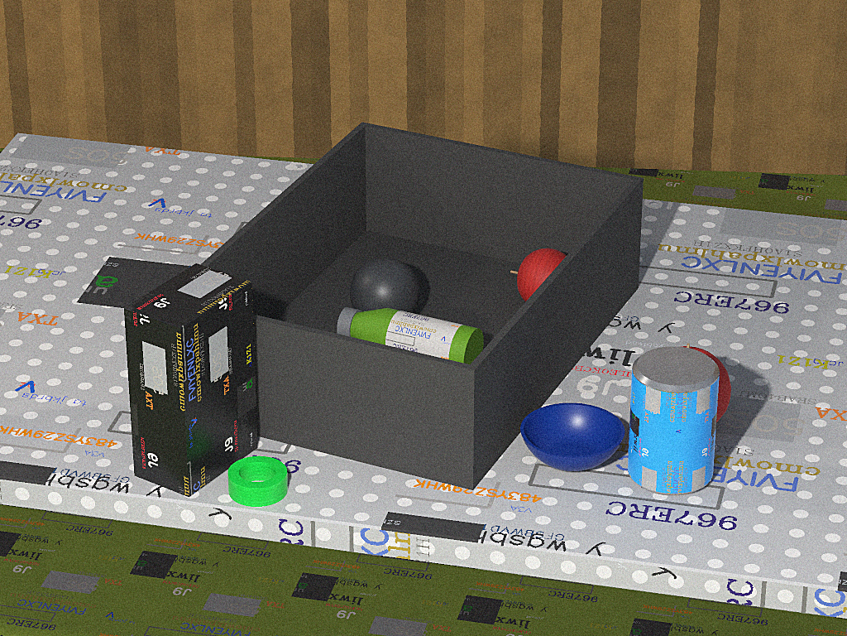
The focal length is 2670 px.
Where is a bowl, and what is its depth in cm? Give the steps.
Pixel: (572, 436)
Edge pixels: (522, 436), (623, 436)
Apparent size = 623 - 522 = 101 px
True size ≈ 8.8 cm
Depth = focal length * true size / apparent size = 2670 * 8.8 / 101 = 232.6 cm
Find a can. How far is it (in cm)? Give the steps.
Pixel: (672, 421)
Edge pixels: (668, 494), (677, 346)
Apparent size = sqrt((677 - 668)^2 + (494 - 346)^2) = 148 px
True size ≈ 12.7 cm
Depth = focal length * true size / apparent size = 2670 * 12.7 / 148 = 229.1 cm
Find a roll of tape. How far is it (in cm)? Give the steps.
Pixel: (257, 490)
Edge pixels: (228, 481), (287, 481)
Apparent size = 287 - 228 = 59 px
True size ≈ 5.0 cm
Depth = focal length * true size / apparent size = 2670 * 5.0 / 59 = 226.3 cm
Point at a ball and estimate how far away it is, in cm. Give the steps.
Pixel: (385, 286)
Edge pixels: (351, 283), (419, 285)
Apparent size = sqrt((419 - 351)^2 + (285 - 283)^2) = 68 px
True size ≈ 6.4 cm
Depth = focal length * true size / apparent size = 2670 * 6.4 / 68 = 251.3 cm
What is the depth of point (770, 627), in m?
3.727
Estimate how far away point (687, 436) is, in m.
2.265
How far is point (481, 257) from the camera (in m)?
2.670
